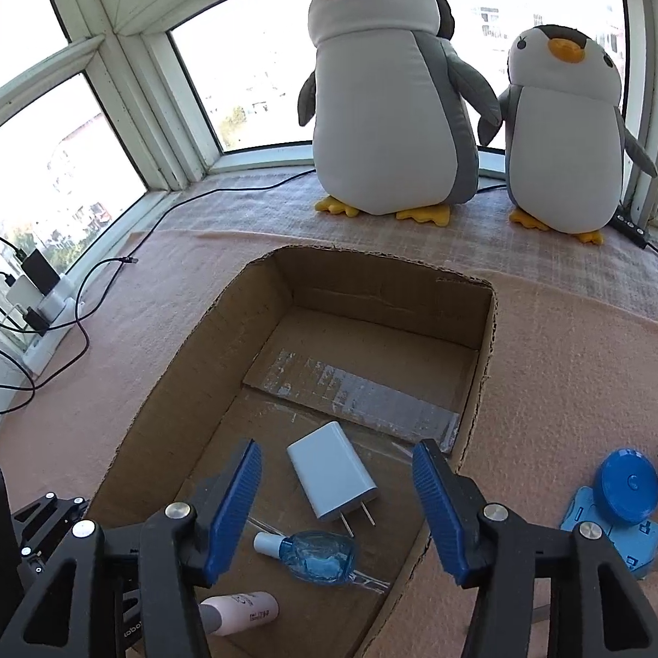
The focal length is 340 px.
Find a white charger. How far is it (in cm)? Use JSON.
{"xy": [331, 476], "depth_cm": 17.0}
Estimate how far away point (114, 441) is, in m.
0.251
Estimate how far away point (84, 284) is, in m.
0.418
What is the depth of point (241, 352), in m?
0.241
